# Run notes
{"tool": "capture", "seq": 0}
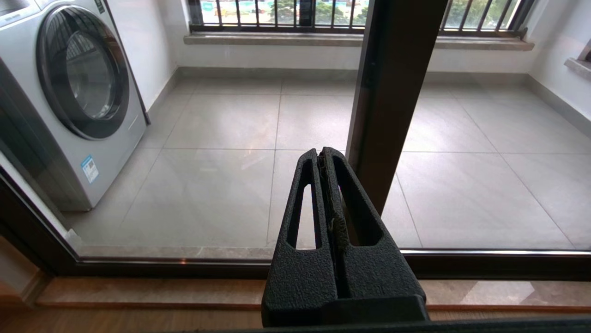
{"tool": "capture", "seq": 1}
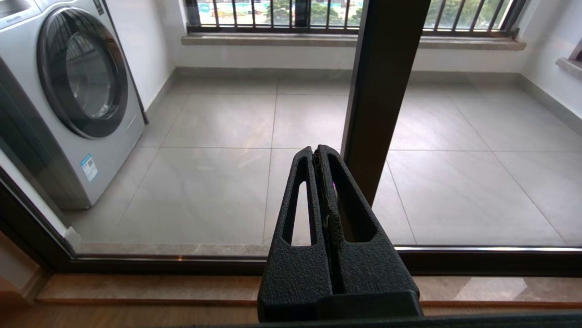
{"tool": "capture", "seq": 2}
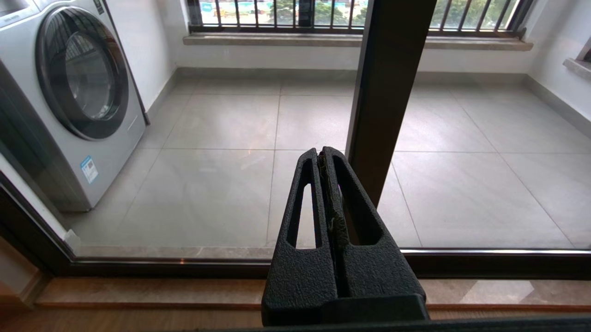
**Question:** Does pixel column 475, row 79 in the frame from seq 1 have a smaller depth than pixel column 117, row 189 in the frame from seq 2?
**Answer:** nope

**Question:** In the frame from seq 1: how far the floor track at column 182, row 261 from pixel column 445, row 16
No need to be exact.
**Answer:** 2.2 m

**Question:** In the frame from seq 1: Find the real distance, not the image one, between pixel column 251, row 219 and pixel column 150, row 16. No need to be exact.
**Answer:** 1.4 m

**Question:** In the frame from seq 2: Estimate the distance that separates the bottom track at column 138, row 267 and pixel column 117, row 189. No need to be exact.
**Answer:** 0.5 m

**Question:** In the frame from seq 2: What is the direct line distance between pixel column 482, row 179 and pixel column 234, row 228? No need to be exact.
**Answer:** 1.2 m

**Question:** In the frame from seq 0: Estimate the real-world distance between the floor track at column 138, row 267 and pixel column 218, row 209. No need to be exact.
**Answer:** 0.4 m

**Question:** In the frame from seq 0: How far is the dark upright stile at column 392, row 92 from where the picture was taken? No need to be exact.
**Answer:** 0.6 m

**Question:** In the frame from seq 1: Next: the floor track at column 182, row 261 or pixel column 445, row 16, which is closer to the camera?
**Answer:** the floor track at column 182, row 261

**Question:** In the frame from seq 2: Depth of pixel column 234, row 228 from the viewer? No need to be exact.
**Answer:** 1.2 m

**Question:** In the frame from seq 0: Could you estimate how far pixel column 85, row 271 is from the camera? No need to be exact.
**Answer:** 1.0 m

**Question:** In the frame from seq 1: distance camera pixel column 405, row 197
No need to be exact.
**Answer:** 1.3 m

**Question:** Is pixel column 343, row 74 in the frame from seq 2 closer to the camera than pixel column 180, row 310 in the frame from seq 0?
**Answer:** nope

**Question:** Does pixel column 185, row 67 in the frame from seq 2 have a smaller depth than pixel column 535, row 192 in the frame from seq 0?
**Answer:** nope

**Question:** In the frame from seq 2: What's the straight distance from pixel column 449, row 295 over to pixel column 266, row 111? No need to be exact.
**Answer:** 1.3 m

